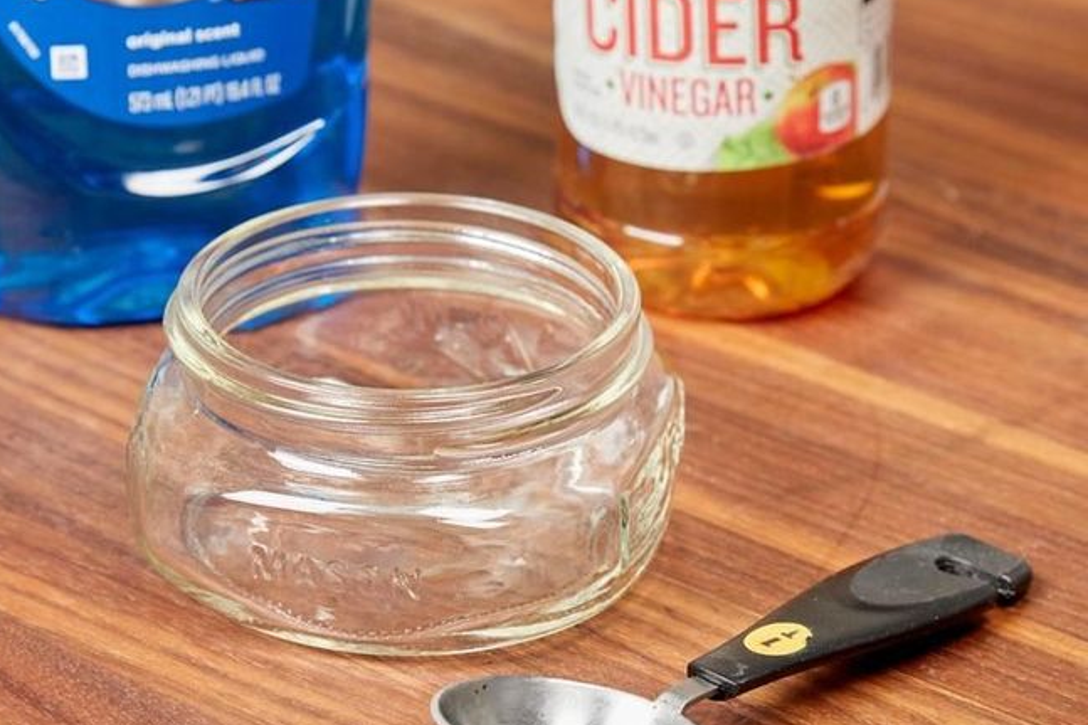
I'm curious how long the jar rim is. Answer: 9 cm
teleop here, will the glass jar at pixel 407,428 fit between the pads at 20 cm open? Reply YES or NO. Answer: YES
